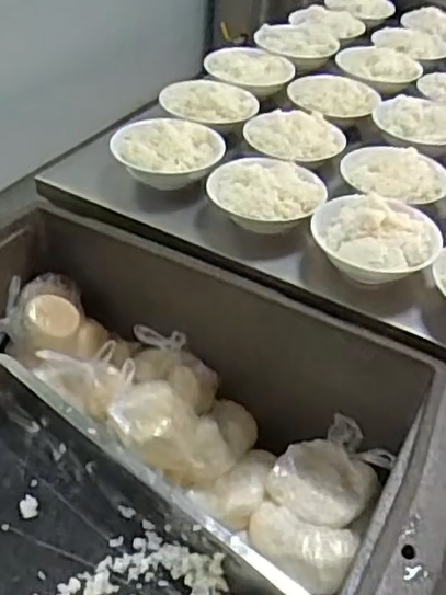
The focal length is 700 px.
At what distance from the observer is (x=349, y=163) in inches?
42.28

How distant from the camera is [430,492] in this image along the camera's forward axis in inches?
28.48

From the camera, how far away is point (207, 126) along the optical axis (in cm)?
116.6

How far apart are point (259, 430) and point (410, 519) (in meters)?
0.384

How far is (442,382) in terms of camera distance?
0.823m

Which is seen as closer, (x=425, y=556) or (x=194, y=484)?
(x=425, y=556)

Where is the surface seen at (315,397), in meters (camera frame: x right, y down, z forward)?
(0.129, 0.139, 0.976)

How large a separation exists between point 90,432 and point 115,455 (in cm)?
4.0

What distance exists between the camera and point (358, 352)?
88.2 centimetres

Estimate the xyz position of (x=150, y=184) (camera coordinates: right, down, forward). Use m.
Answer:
(-0.110, -0.172, 1.066)

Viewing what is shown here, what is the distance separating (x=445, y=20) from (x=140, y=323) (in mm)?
1139

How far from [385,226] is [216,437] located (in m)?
0.383

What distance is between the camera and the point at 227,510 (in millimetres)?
938

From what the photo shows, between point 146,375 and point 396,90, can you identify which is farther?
point 396,90

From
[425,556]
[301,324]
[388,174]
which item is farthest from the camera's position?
[388,174]

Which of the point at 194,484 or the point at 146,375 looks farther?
the point at 146,375

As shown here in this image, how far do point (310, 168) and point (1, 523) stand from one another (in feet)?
2.202

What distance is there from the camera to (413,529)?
2.275ft

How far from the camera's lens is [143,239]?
100.6 cm

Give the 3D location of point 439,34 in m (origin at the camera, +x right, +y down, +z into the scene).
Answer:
(0.506, -0.613, 1.596)

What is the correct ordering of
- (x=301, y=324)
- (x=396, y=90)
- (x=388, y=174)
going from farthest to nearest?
(x=396, y=90) > (x=388, y=174) > (x=301, y=324)

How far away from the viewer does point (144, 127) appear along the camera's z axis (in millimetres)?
1094

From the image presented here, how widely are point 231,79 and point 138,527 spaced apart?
912 mm
